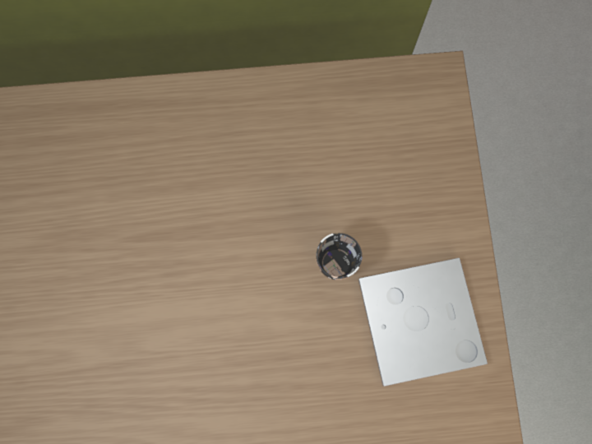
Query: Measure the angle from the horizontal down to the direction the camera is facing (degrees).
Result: 77°
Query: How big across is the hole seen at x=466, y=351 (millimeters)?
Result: 31 millimetres
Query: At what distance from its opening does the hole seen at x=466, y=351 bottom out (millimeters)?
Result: 7 millimetres
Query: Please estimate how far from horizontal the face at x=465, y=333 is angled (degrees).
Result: 0°
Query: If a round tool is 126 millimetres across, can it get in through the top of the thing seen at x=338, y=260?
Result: nope
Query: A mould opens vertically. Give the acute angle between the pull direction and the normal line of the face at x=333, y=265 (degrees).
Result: 0°
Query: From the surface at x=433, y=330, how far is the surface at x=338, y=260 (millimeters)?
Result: 168 millimetres
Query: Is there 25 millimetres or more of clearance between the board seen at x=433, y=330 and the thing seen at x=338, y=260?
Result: nope
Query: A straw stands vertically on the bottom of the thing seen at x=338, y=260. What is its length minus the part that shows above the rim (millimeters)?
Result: 66 millimetres
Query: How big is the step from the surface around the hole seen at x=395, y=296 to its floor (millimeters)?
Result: 10 millimetres
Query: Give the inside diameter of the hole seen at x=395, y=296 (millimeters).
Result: 25 millimetres
